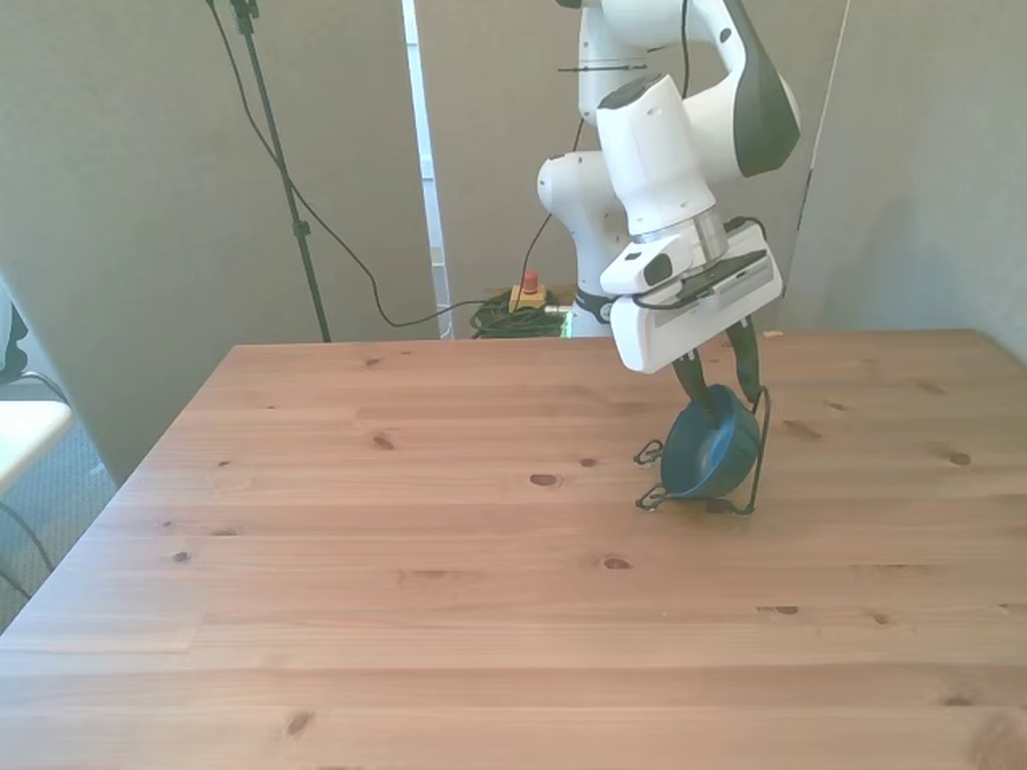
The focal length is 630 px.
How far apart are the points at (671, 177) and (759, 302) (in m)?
0.18
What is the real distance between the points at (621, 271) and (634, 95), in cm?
15.5
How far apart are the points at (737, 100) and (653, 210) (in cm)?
13.7
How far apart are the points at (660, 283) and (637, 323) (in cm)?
4.2
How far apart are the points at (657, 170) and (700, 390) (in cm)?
22.3
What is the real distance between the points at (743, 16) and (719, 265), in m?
0.26
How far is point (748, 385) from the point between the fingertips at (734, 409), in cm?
3.2
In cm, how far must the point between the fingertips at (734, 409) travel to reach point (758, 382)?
3.9
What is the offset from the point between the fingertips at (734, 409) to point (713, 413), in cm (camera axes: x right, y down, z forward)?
-3.1, 0.2, -2.6
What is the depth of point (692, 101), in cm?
62.8
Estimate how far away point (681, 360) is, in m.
0.63
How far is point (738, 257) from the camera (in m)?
0.64
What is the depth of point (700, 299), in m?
0.63
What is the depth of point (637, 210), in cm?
59.4
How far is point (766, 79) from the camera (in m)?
0.59
